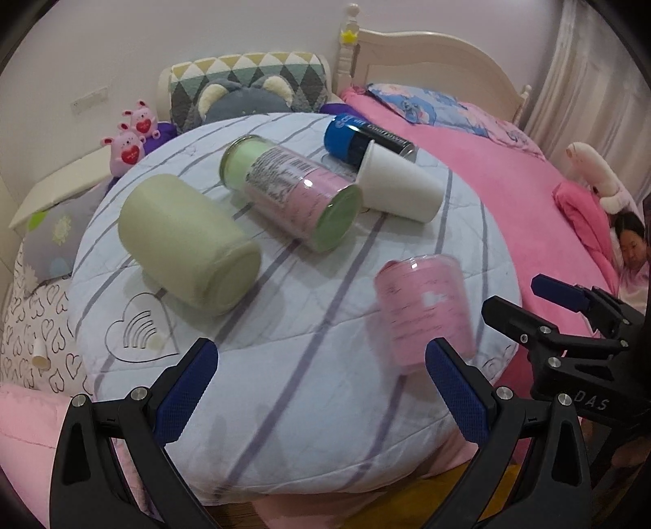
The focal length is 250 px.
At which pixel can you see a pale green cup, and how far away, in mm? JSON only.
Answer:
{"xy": [187, 244], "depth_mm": 137}

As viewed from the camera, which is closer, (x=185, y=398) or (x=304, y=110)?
(x=185, y=398)

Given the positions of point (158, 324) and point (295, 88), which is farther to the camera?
point (295, 88)

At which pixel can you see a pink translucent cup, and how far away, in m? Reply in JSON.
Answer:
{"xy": [425, 311], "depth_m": 0.138}

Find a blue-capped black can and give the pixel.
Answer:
(364, 138)

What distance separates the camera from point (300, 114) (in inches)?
16.87

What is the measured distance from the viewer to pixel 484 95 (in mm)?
1180

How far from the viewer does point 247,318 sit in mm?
175

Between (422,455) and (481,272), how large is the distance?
18.8 centimetres

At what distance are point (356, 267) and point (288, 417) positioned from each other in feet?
0.436

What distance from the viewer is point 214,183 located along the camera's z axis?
0.270m

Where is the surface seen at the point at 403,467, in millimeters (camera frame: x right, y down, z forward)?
(59, 142, 128)

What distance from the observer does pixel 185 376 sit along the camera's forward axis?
0.077 m

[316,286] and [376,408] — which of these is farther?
[316,286]

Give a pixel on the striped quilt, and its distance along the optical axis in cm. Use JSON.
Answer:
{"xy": [293, 346], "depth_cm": 16.7}

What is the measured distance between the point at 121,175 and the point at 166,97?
0.484 m

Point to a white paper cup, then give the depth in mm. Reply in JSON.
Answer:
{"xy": [401, 185], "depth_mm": 220}

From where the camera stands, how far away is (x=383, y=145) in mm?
264

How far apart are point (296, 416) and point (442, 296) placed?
11.7 cm

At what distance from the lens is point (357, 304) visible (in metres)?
0.193

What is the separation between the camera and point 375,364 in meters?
0.165

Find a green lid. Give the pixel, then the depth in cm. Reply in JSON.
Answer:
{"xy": [338, 218], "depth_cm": 19.7}

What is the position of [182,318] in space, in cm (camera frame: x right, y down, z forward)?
(-10.4, 3.9, 16.7)
